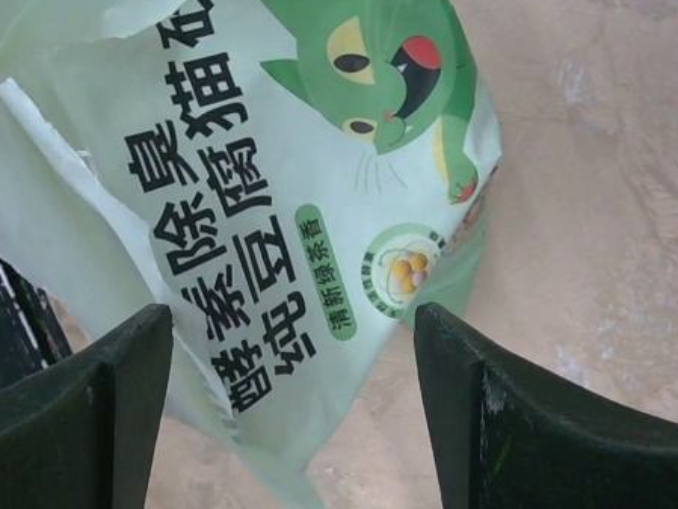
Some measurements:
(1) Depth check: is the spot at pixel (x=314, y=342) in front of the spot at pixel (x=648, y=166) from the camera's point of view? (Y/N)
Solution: Y.
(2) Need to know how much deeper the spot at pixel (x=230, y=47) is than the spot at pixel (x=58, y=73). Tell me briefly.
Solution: Around 0.041 m, I think.
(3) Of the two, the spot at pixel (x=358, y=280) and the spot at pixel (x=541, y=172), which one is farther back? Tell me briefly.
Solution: The spot at pixel (x=541, y=172), by depth.
